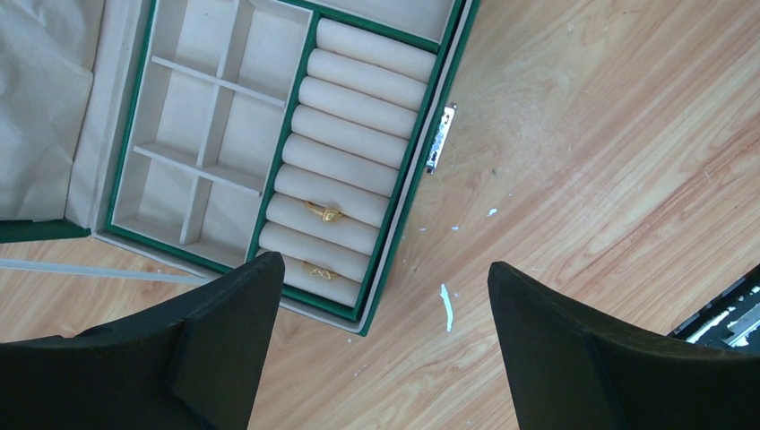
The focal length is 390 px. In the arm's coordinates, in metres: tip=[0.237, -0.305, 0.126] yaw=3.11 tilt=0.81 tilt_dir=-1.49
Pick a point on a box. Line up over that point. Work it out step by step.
Box: at (233, 80)
Where the gripper would land: (399, 246)
Offset right in the image ≈ -0.095 m
Offset up in the image ≈ 0.089 m
Image right, in the arm's axes = (cos(yaw), sin(yaw)) = (cos(3.11), sin(3.11)) = (-1.000, 0.032)
Image up, in the arm's axes = (-sin(yaw), cos(yaw)) = (-0.032, -1.000)
Move = offset right * image right + offset up * image up = -0.095 * (-1.000, 0.032) + 0.089 * (-0.032, -1.000) = (0.092, -0.092) m
Target = tip + move = (0.237, -0.305) + (0.092, -0.092) = (0.329, -0.397) m
Distance to move = sqrt(0.092^2 + (-0.092)^2) = 0.130 m
Lined up before moving (within 0.02 m)? 0.130 >= 0.02, so no
